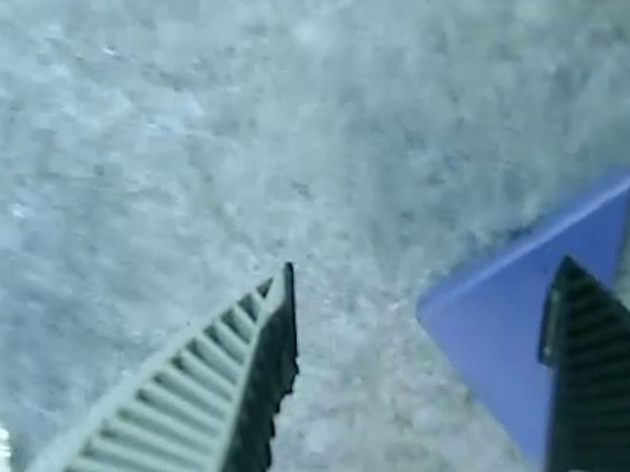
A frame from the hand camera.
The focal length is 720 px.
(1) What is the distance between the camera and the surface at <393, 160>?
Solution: 0.126 metres
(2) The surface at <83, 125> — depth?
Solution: 0.137 metres
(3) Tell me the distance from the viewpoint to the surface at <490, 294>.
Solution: 0.125 metres
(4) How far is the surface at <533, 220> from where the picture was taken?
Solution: 0.125 metres
